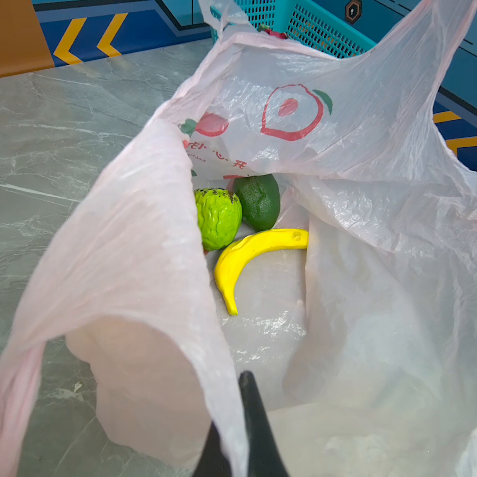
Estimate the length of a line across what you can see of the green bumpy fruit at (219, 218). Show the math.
Physical span ≈ 6.5 cm
Opposite edges: (216, 189), (223, 247)
Span in the image = √((223 − 216)² + (247 − 189)²) = 58 px
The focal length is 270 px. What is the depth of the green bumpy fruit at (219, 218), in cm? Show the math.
Depth = focal length × physical span / span in the image = 270 × 6.5 / 58 = 30.3 cm
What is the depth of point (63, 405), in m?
0.25
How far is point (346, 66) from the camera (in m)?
0.21
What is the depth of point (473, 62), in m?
0.50
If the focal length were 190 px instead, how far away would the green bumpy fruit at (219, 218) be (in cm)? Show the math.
Depth = focal length × physical span / span in the image = 190 × 6.5 / 58 = 21.3 cm
